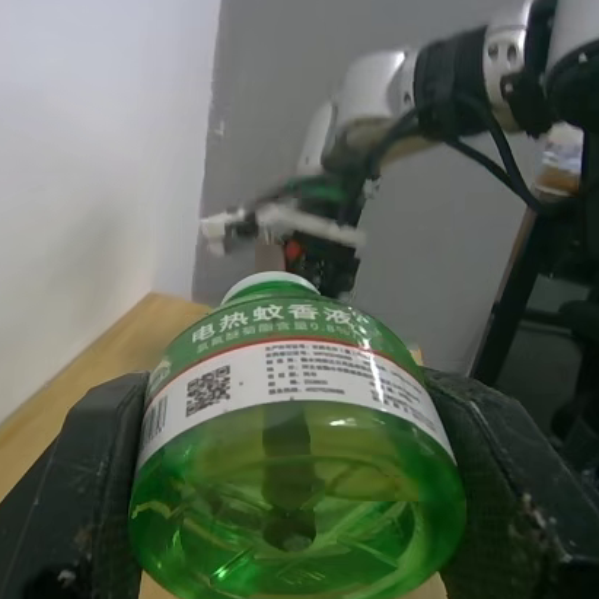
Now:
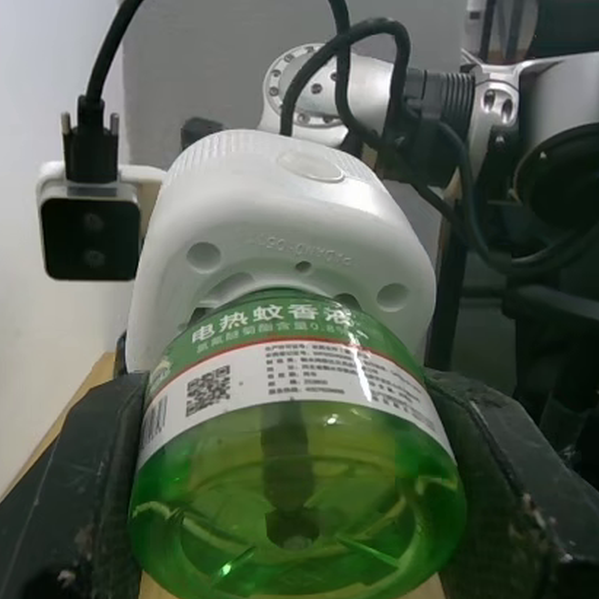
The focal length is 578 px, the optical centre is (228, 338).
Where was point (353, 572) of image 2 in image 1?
on the gripper
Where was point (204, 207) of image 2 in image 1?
moved
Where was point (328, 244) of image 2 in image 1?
moved
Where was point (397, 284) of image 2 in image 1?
moved
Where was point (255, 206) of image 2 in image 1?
moved
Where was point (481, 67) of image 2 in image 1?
moved
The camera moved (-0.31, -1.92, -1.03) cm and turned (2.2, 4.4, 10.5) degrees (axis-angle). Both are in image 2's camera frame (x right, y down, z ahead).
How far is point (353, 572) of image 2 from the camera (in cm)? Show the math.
Match in image 1: it moves with the camera, so can't triangulate
Depth ≈ 7.5 cm
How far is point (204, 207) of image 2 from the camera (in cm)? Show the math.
Match in image 1: it moved, so can't triangulate
Depth ≈ 9.6 cm
